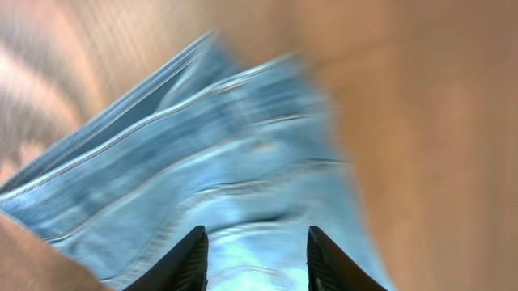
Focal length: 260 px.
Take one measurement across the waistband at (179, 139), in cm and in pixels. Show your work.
True span ≈ 25.0 cm
Edge pixels: (15, 218), (307, 79)
Span in pixels = sqrt((307 - 15)^2 + (218 - 79)^2) = 323 px
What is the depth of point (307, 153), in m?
0.266
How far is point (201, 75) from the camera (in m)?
0.207
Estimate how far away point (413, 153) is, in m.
0.332
